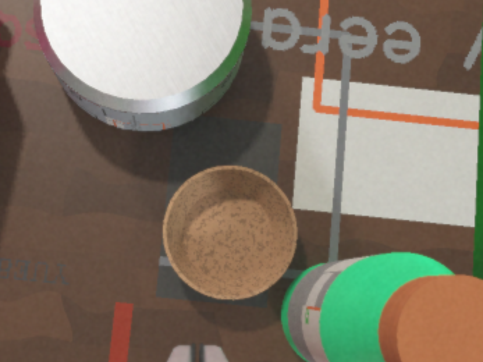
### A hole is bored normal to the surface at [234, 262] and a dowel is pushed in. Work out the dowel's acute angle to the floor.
90 deg.

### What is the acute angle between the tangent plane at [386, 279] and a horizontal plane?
68 deg.

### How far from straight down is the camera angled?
12 deg.

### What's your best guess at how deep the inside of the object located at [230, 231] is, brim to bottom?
15mm.

